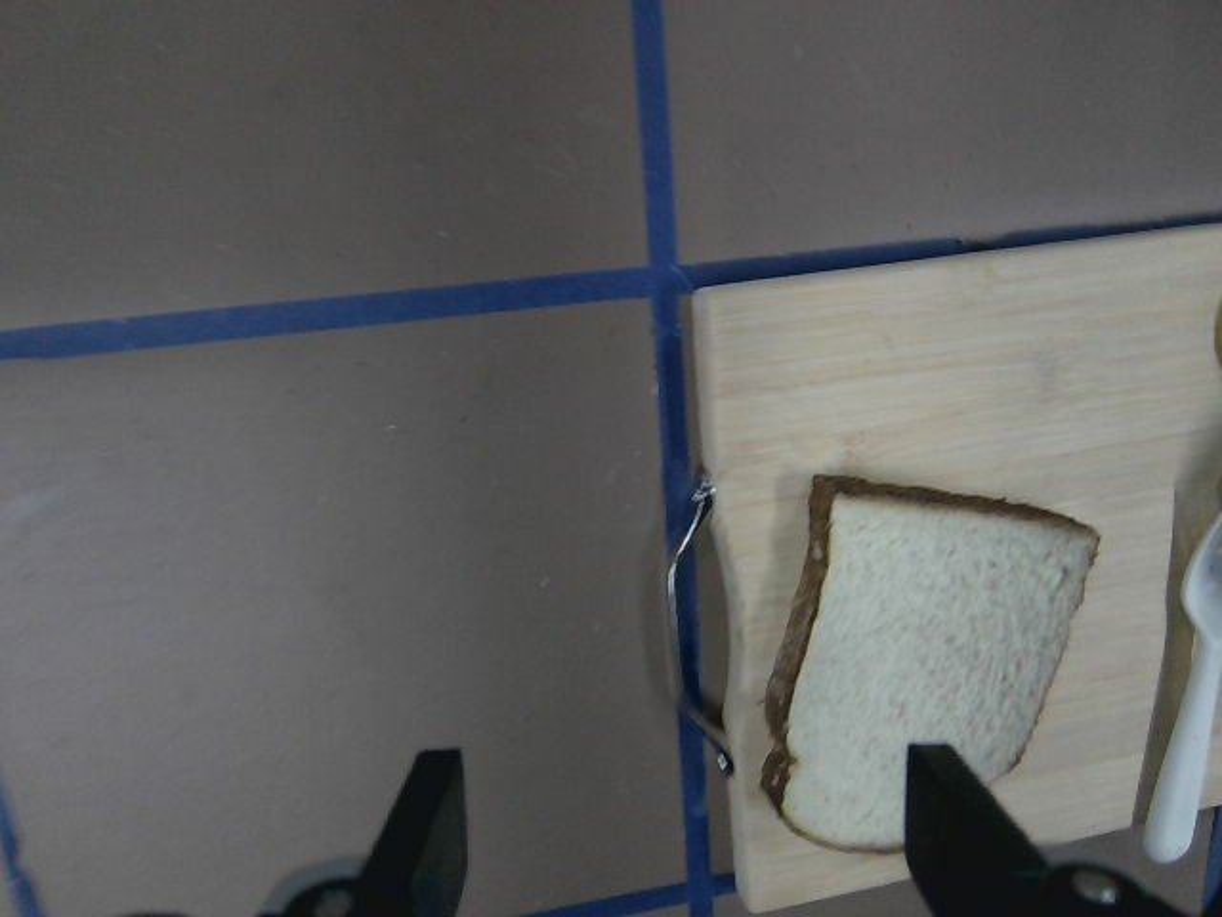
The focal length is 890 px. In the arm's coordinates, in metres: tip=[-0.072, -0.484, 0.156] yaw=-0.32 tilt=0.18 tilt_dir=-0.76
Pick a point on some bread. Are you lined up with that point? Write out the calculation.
Bread: at (936, 602)
Spot straight below the gripper: (579, 546)
Error right in the image ≈ 0.121 m
Error up in the image ≈ -0.023 m
Image right, in the arm's axes = (cos(yaw), sin(yaw)) = (cos(-0.32), sin(-0.32)) = (0.949, -0.315)
Image up, in the arm's axes = (-sin(yaw), cos(yaw)) = (0.315, 0.949)
Move = error right × image right + error up × image up = 0.121 × (0.949, -0.315) + (-0.023) × (0.315, 0.949) = (0.108, -0.060) m
New position = tip + move = (-0.072, -0.484) + (0.108, -0.060) = (0.036, -0.544) m
Length of the move = √(0.108² + (-0.060)²) = 0.124 m
Lined up (within 0.02 m)? 0.124 ≥ 0.02, so no
